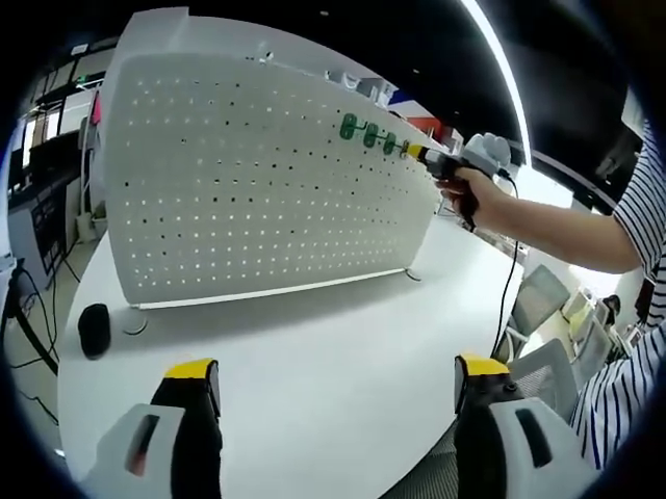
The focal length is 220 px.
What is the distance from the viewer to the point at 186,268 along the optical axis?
280mm

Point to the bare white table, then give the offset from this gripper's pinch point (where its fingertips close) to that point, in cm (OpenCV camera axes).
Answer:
[333, 343], offset (0.0, 9.0, 21.7)

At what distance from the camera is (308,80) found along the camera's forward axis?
8.99 inches

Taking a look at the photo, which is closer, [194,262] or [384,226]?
[194,262]

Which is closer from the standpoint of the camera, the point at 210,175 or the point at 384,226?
the point at 210,175

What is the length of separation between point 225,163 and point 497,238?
365.8cm

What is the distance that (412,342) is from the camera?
38.4cm

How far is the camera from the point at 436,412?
24.9 centimetres

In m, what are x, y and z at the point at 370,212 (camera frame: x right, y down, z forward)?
(0.073, -0.091, 0.438)

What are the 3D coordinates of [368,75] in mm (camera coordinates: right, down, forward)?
(521, -2783, 2483)

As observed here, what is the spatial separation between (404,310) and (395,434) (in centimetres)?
29.3

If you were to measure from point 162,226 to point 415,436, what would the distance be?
17.52 inches

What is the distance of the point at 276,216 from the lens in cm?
32.7

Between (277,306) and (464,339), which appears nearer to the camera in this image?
(277,306)

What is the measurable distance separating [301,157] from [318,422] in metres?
0.358

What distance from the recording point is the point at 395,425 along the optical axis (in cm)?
22.5

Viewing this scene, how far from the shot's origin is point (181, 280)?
0.926ft

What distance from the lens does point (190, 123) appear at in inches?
7.24

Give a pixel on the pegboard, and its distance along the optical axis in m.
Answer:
(239, 187), 0.269 m
